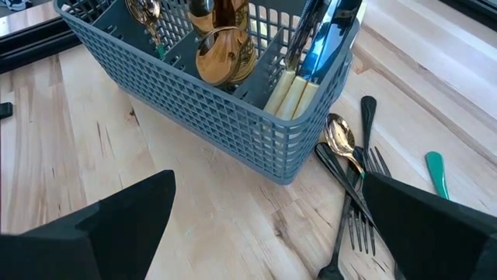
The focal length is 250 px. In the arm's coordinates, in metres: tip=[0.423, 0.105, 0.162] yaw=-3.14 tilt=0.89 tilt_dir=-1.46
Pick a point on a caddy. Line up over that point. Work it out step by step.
Caddy: pixel (232, 117)
Spot straight below the gripper: (281, 241)
Error right in the image ~ -0.033 m
Error up in the image ~ 0.084 m
Image right, in the arm's axes = (cos(yaw), sin(yaw)) = (cos(-3.14), sin(-3.14)) = (-1.000, -0.002)
Image up, in the arm's axes = (-sin(yaw), cos(yaw)) = (0.002, -1.000)
Move = error right * image right + error up * image up = -0.033 * (-1.000, -0.002) + 0.084 * (0.002, -1.000) = (0.033, -0.084) m
Goal = tip + move = (0.423, 0.105) + (0.033, -0.084) = (0.456, 0.021) m
Length of the move = sqrt(0.033**2 + (-0.084)**2) = 0.090 m
Lined up already (within 0.02 m)? 0.090 >= 0.02, so no
